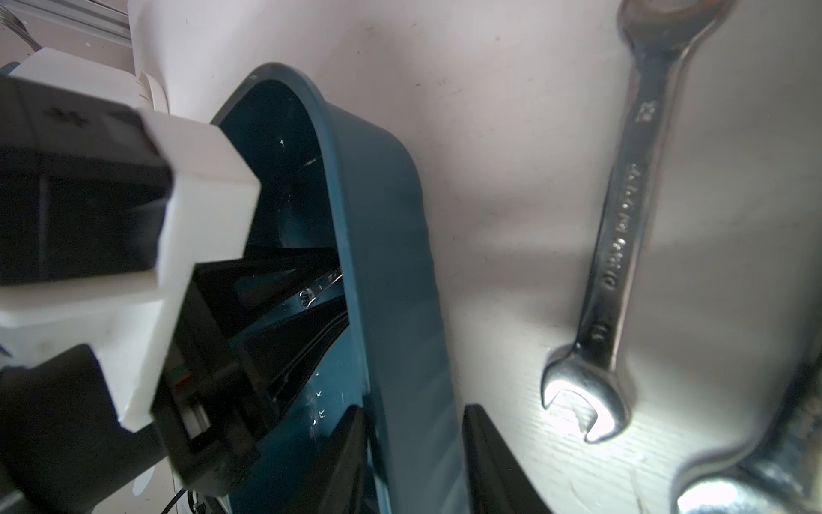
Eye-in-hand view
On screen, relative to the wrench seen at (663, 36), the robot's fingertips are lower.
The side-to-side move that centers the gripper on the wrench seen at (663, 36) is 8 centimetres right.
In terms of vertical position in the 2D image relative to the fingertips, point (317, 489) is further down.
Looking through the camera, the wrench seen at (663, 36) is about 9 centimetres away.
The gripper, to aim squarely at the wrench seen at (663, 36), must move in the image up.
